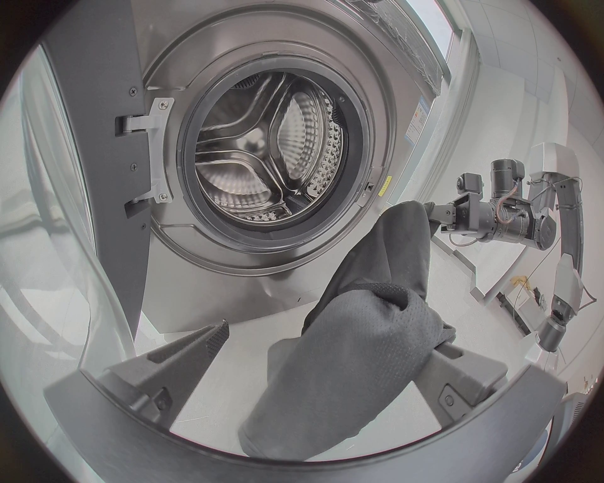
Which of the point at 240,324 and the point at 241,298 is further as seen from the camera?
the point at 240,324

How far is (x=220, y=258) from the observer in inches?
10.98

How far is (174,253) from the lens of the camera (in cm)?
22.1

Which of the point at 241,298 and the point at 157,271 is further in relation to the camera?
the point at 241,298

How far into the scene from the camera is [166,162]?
149mm

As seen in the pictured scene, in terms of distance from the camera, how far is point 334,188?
0.368m

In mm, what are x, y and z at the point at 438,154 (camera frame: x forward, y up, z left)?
(1295, 930, -1468)

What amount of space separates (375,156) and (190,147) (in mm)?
323

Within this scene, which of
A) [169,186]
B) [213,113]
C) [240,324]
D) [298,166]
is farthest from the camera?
[298,166]

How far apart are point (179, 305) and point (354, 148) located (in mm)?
496

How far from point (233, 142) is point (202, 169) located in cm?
12.1

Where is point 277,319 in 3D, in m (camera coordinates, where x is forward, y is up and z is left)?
(0.516, -0.263, 0.080)

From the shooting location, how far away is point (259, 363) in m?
0.380

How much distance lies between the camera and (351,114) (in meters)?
0.229

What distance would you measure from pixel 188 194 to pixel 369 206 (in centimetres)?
37.4

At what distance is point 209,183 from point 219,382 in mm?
554

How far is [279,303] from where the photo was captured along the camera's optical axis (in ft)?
1.572

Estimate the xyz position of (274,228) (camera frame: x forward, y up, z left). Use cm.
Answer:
(36.8, 3.0, 6.2)

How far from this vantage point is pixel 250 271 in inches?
13.04

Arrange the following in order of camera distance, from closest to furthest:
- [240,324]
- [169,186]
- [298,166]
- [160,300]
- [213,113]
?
1. [169,186]
2. [160,300]
3. [213,113]
4. [240,324]
5. [298,166]

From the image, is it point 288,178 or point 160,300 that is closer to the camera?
point 160,300

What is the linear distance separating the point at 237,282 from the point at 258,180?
0.344 m

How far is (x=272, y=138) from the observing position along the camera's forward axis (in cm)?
43.3
